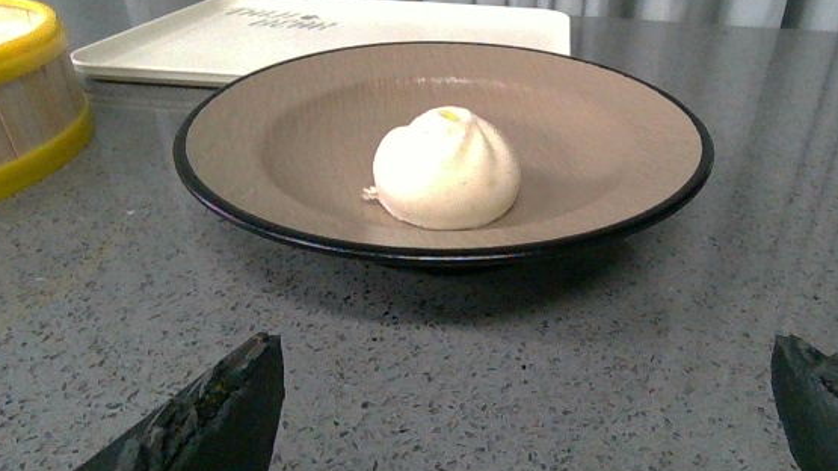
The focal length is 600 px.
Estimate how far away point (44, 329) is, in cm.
21.3
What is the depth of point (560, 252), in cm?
17.7
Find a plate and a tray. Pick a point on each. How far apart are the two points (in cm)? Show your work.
Plate: at (275, 153), depth ≈ 25.7 cm
Tray: at (225, 36), depth ≈ 57.6 cm
Gap in the image plane ≈ 20.9 cm
Depth gap = 57.6 - 25.7 = 31.9 cm
Straight-line distance = sqrt(gap in the image plane^2 + depth gap^2) = sqrt(20.9^2 + 31.9^2) = 38.1 cm
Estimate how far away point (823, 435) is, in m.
0.086
